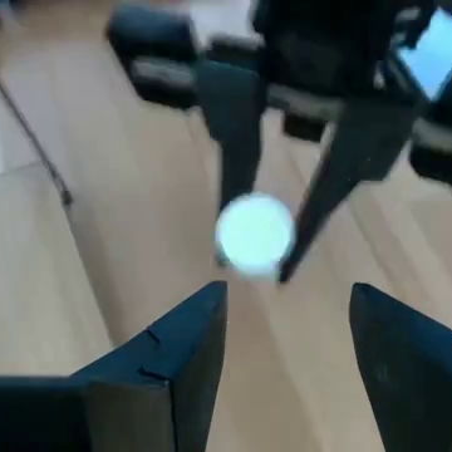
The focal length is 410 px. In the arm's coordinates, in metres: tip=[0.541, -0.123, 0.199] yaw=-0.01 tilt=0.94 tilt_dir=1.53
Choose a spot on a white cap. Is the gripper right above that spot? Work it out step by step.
White cap: at (254, 224)
Going straight down, the gripper lands at: (257, 414)
Error right in the picture ≈ -0.008 m
Error up in the picture ≈ 0.037 m
Picture right, in the arm's axes = (cos(yaw), sin(yaw)) = (cos(-0.01), sin(-0.01)) = (1.000, -0.010)
Picture up, in the arm's axes = (-sin(yaw), cos(yaw)) = (0.010, 1.000)
Move = error right × picture right + error up × picture up = -0.008 × (1.000, -0.010) + 0.037 × (0.010, 1.000) = (-0.008, 0.037) m
Goal = tip + move = (0.541, -0.123) + (-0.008, 0.037) = (0.533, -0.086) m
Length of the move = √((-0.008)² + 0.037²) = 0.038 m
Lined up (within 0.02 m)? 0.038 ≥ 0.02, so no
